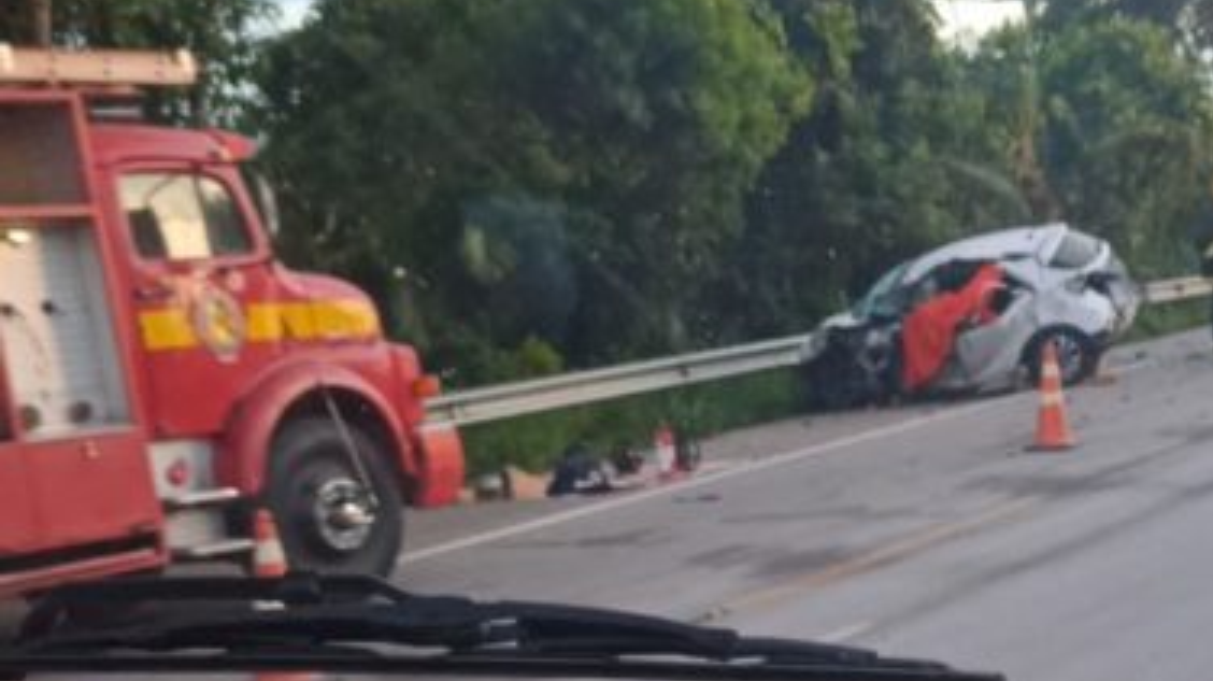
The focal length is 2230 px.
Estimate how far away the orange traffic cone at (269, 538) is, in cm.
1093.8
